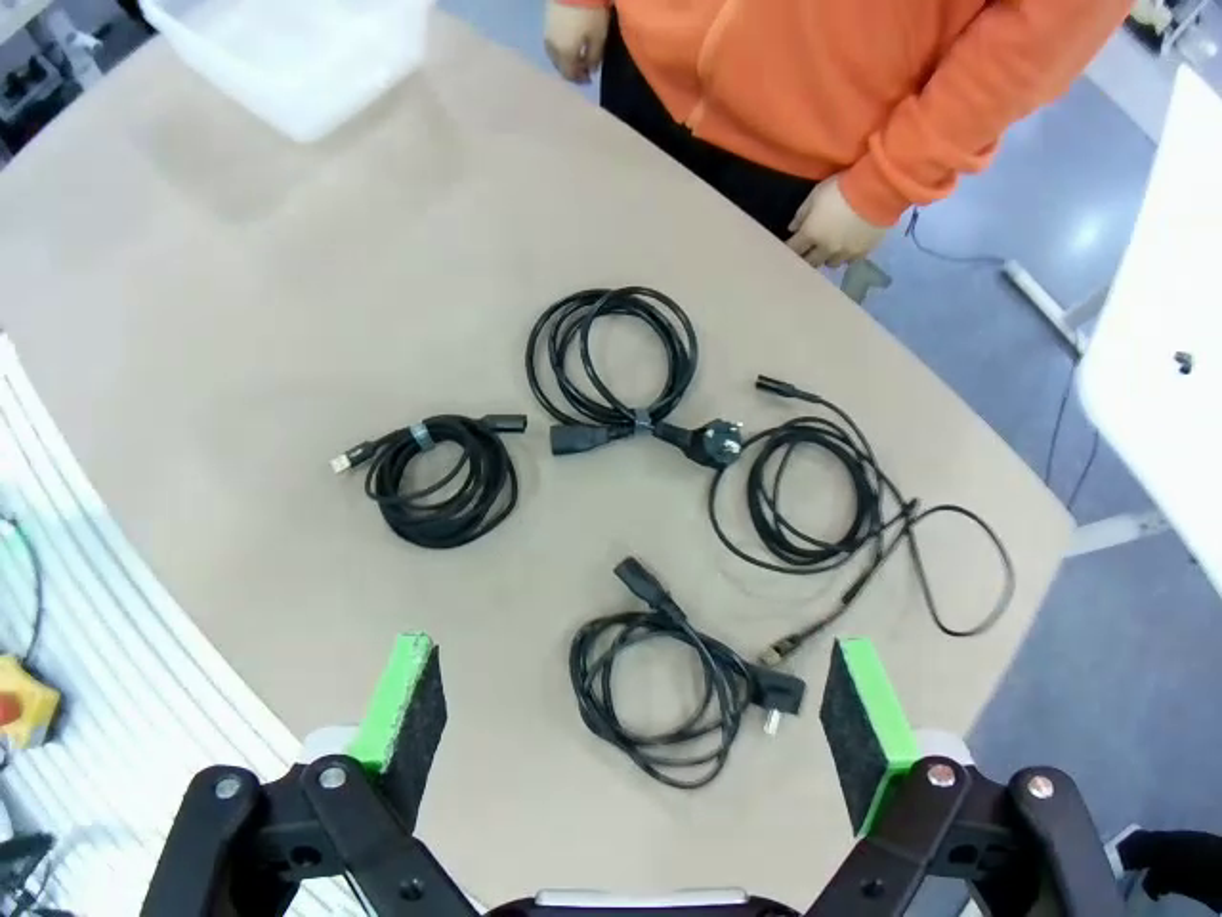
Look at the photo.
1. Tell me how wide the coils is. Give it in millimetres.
118
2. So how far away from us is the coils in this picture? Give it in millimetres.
521
